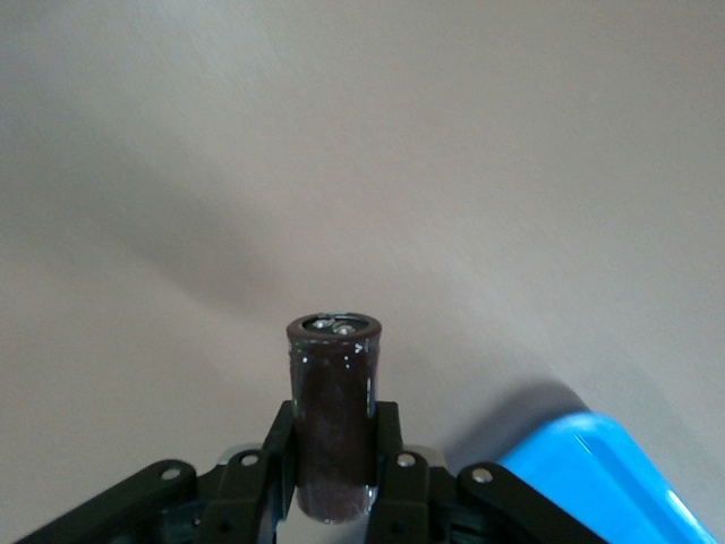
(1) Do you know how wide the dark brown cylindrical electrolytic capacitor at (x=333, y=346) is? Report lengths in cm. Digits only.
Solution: 2.4
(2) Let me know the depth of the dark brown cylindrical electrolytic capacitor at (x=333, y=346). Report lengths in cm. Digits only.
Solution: 12.4
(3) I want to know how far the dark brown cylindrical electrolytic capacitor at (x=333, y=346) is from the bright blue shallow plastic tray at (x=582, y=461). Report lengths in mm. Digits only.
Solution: 269
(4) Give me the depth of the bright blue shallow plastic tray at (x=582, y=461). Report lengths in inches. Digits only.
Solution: 12.1
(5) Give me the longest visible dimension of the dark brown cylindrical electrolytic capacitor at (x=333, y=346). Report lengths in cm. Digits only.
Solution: 6.5
